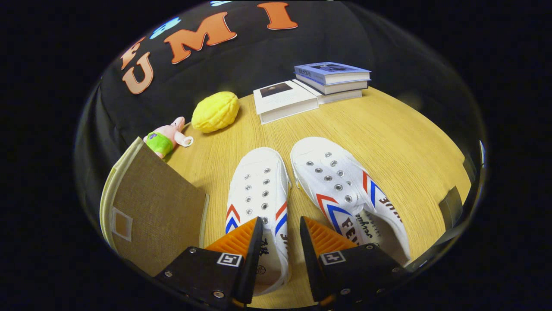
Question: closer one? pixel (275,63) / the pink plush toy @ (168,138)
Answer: The pink plush toy @ (168,138)

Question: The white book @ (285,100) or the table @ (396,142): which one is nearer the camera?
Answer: The table

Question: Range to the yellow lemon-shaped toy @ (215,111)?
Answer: Approximately 33.7 cm

